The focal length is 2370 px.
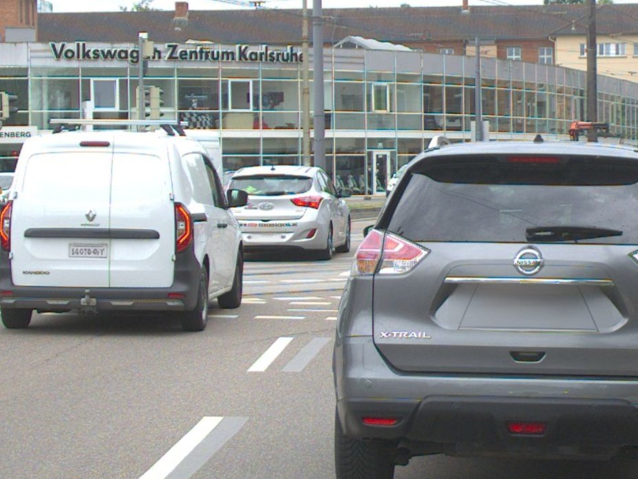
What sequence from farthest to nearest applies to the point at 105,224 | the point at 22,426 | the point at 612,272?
the point at 105,224 > the point at 22,426 > the point at 612,272

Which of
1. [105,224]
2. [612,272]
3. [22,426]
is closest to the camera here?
[612,272]

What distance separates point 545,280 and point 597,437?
0.68 meters

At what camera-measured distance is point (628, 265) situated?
9.75 meters

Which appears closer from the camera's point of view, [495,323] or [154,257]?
[495,323]

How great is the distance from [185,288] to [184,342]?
1.58ft

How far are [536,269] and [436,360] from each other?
572 millimetres

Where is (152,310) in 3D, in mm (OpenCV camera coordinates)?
(-1407, 603, 20168)

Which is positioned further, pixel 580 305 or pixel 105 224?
pixel 105 224

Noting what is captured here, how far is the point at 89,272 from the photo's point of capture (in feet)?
66.4

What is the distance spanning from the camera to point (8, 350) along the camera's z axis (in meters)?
19.4

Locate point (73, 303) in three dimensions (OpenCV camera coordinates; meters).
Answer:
(-2.08, 0.54, 20.12)

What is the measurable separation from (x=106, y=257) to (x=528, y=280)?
35.1ft

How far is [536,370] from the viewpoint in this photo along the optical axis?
984cm

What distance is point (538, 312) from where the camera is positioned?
9893 mm

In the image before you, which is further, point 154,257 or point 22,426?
point 154,257

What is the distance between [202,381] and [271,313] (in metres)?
6.12

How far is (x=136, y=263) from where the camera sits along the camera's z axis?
20194 mm

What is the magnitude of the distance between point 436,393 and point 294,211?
2488 centimetres

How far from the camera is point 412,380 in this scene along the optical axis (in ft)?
32.3

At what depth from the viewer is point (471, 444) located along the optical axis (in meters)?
9.91

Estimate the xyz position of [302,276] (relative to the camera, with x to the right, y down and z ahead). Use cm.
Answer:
(-21, 46, 2997)

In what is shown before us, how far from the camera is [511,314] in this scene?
32.3 feet
